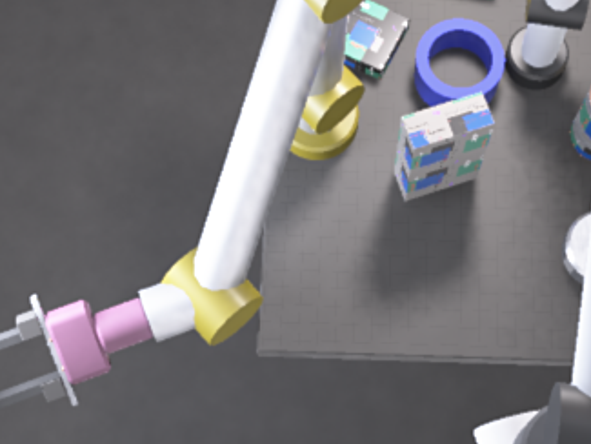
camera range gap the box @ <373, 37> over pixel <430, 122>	0.19m
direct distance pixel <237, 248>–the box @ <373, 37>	0.36m
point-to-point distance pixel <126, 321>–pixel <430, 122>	0.37m
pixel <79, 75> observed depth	2.39m
